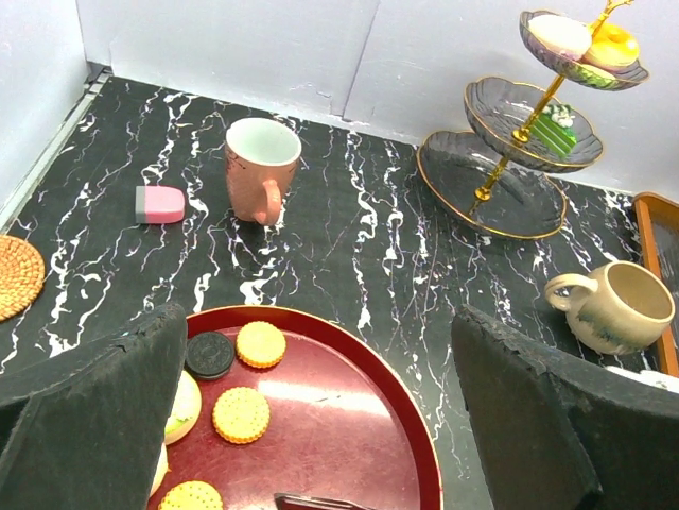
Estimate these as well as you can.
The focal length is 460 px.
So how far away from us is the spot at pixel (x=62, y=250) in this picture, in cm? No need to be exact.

46 centimetres

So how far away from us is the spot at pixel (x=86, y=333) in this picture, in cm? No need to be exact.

41 centimetres

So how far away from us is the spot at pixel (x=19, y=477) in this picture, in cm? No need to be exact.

7 centimetres

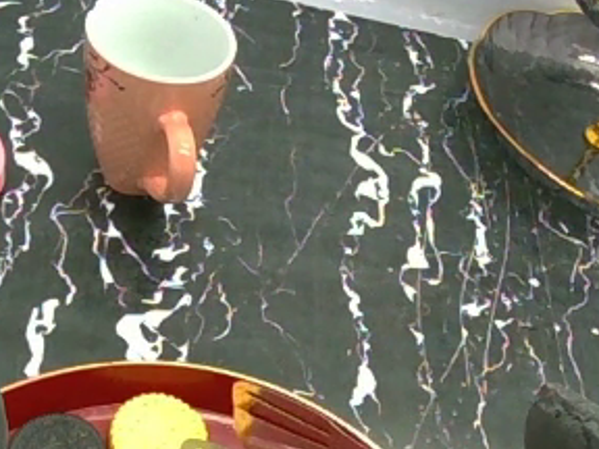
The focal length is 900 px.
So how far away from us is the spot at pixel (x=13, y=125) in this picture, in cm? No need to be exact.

56 centimetres

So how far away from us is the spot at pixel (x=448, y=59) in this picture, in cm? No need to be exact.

73 centimetres

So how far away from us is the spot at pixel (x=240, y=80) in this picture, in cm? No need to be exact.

65 centimetres

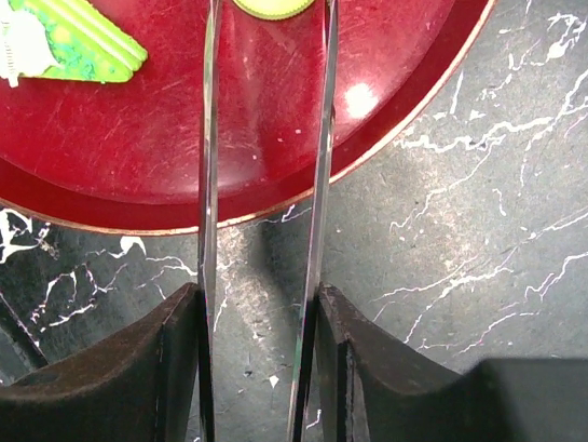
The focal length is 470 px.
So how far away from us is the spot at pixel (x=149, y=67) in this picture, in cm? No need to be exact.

21 centimetres

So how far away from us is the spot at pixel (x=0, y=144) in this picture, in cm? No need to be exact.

21 centimetres

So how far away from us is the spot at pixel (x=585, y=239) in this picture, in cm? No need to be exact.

22 centimetres

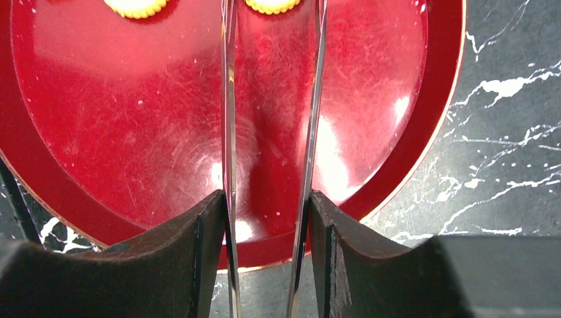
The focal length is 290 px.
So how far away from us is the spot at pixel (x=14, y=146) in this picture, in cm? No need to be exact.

18 centimetres

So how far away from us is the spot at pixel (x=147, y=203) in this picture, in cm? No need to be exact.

20 centimetres

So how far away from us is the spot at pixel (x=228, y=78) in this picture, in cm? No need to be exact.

19 centimetres

